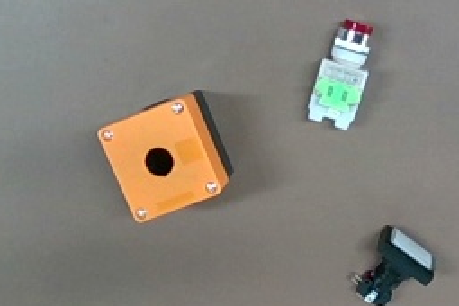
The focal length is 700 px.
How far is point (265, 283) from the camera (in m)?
0.59
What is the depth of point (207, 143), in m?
0.53
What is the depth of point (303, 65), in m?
0.56
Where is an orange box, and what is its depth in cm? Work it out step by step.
Pixel: (166, 155)
Opposite edges: (116, 177), (218, 137)
Size in pixels = sqrt((218 - 116)**2 + (177 - 137)**2) = 110 px
Actual size ~ 8.1 cm
Depth = focal length * actual size / size in pixels = 700 * 8.1 / 110 = 51.5 cm
